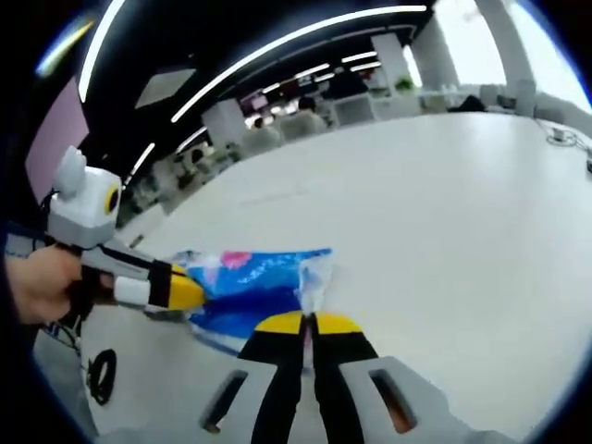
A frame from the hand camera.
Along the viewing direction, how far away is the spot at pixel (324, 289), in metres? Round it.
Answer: Somewhere near 0.15m.
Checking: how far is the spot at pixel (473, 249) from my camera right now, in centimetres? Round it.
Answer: Around 12cm.
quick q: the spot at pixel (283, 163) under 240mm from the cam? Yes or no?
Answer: No
